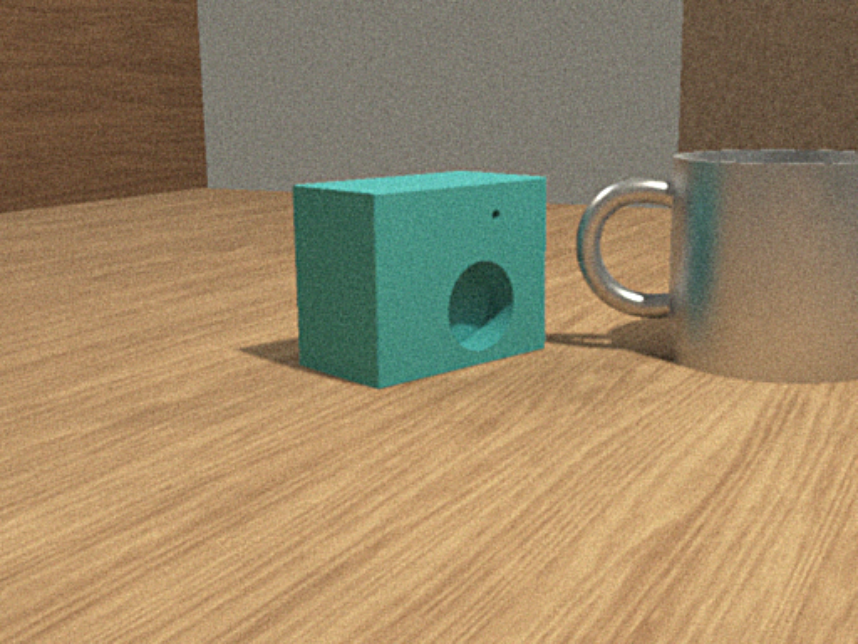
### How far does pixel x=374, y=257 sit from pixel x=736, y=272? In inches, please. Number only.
5

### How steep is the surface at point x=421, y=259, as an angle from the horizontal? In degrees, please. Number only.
90

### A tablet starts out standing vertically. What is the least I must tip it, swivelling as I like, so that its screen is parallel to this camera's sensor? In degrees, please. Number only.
12

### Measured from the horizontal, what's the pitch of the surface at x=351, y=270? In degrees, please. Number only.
90

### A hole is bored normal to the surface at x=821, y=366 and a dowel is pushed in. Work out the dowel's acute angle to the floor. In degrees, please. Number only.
0

